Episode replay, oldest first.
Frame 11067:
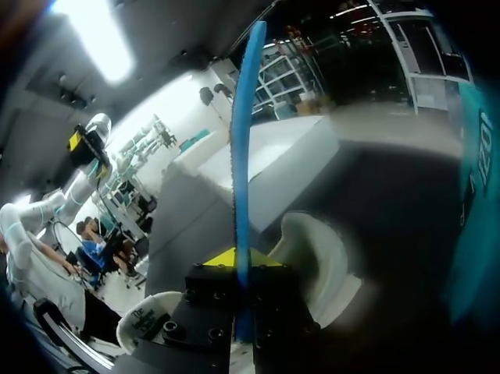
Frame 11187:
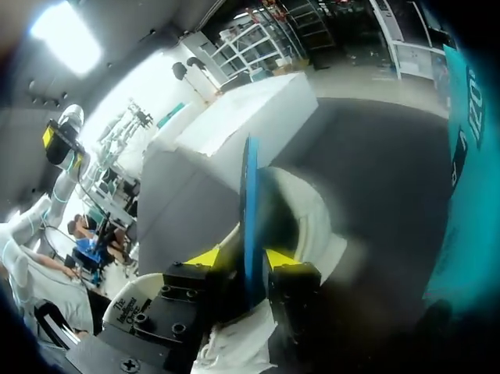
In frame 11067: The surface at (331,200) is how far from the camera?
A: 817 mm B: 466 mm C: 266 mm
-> C
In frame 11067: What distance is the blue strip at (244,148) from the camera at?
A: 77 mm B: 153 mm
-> A
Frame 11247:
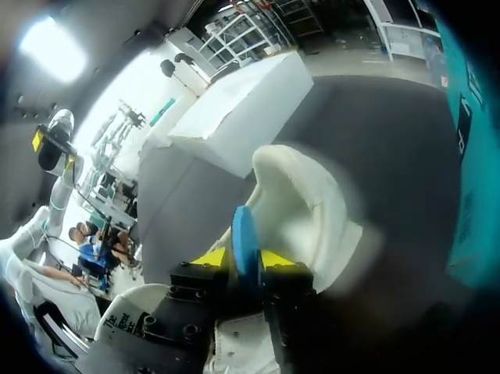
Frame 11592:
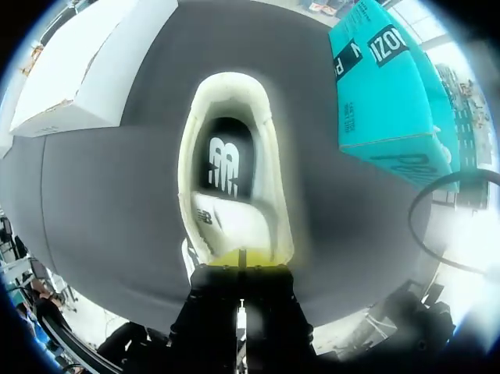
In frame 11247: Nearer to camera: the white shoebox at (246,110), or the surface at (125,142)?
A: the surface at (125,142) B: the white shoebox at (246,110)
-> B
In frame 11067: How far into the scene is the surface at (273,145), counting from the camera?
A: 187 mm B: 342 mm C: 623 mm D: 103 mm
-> C
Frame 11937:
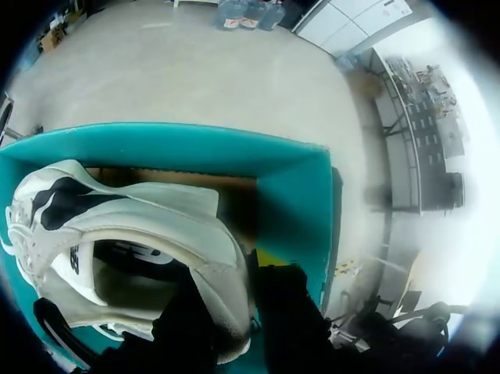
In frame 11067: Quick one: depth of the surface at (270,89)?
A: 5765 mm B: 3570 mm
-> B
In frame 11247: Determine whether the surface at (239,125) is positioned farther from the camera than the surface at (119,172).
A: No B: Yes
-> A
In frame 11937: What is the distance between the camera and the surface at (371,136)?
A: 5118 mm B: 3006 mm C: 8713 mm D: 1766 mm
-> D
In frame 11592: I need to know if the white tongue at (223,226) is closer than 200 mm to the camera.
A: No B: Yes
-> B
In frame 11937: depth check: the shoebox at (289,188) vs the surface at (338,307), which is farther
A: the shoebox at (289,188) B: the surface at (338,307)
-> B
